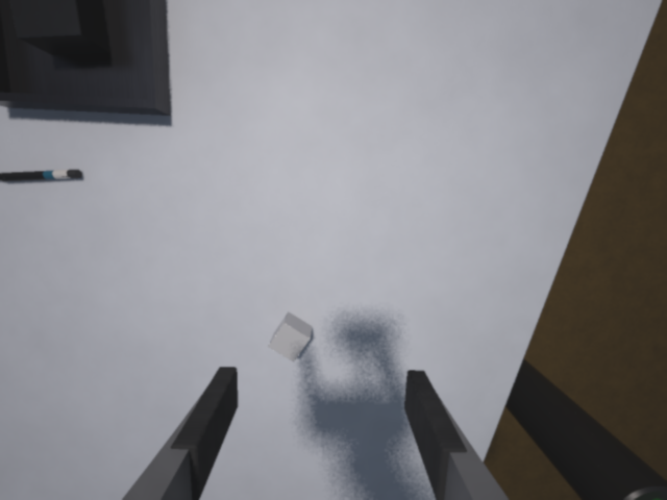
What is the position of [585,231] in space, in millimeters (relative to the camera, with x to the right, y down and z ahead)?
(879, -64, 1103)

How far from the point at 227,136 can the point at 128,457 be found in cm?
36.7

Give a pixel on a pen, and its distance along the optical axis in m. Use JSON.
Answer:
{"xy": [41, 175], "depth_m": 0.290}

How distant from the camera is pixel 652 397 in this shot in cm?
121.8

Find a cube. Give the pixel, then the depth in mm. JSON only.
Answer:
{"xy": [291, 336], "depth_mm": 298}

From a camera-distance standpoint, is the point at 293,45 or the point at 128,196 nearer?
the point at 293,45

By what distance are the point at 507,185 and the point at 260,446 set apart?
377 millimetres

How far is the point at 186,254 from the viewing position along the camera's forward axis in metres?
0.313

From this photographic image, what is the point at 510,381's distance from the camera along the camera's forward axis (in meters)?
0.339

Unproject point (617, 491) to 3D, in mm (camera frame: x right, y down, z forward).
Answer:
(319, 271, 355)

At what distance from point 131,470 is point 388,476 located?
29.0cm

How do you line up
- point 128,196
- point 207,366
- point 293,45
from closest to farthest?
point 293,45, point 128,196, point 207,366

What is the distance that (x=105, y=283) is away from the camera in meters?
0.318

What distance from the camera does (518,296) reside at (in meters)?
0.323

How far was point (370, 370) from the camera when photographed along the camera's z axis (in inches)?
13.23

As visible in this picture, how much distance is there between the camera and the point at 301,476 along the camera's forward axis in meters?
0.359

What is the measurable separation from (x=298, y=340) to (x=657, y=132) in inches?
55.72

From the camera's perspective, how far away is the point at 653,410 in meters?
1.228
